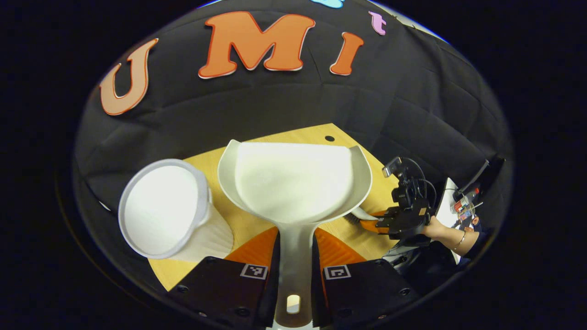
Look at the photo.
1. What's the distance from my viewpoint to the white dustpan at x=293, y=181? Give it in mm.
172 mm
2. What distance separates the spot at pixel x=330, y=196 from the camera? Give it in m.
0.164 m
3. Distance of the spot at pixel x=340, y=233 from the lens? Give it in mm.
368 mm
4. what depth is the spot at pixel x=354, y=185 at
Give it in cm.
16.7 cm
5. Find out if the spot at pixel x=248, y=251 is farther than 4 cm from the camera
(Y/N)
Y
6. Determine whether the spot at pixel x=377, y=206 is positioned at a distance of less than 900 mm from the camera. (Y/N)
Y
